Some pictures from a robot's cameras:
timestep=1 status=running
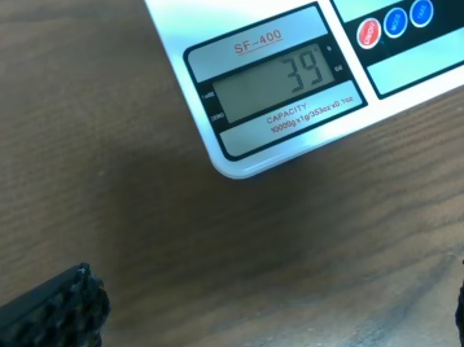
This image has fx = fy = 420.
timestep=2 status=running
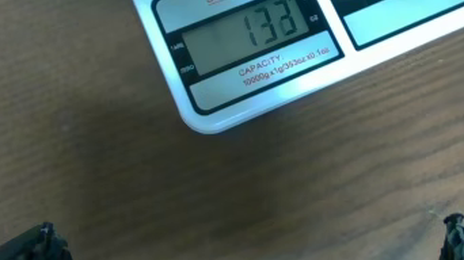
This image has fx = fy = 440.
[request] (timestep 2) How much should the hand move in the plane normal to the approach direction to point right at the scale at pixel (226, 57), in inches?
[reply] That's 0.4in left and 0.2in up.
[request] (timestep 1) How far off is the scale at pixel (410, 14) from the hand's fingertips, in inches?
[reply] Close to 6.1in.
